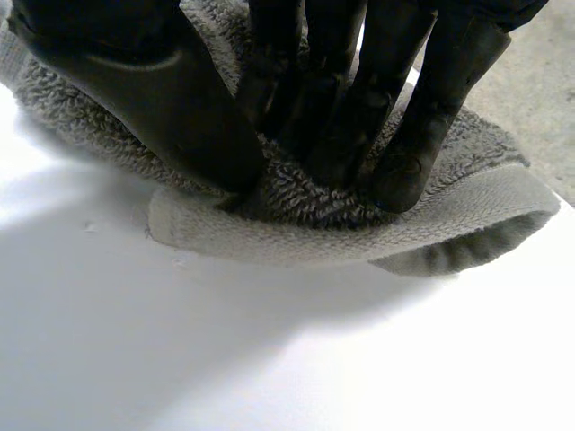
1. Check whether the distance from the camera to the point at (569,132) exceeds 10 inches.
Yes.
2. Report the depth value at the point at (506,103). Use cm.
53.8 centimetres.
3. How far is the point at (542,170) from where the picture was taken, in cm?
54.3 centimetres.
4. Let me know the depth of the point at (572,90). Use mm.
494 millimetres.
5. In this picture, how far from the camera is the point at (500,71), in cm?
52.9 centimetres.
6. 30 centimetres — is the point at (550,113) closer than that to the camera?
No.
